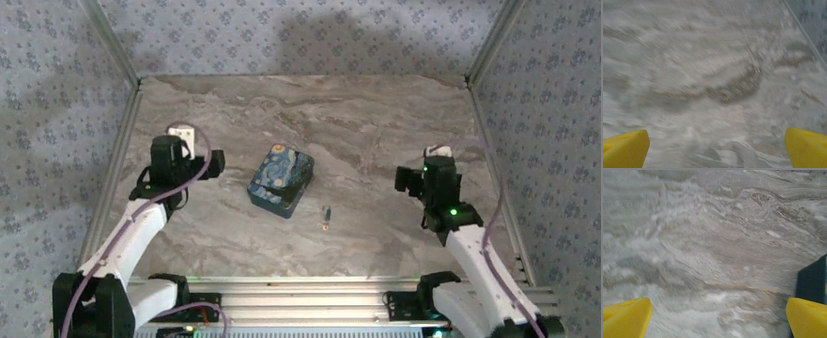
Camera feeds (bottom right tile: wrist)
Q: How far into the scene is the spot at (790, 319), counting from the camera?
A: 90mm.
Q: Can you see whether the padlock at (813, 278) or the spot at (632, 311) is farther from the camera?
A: The padlock at (813, 278).
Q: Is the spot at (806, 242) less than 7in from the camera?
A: Nope.
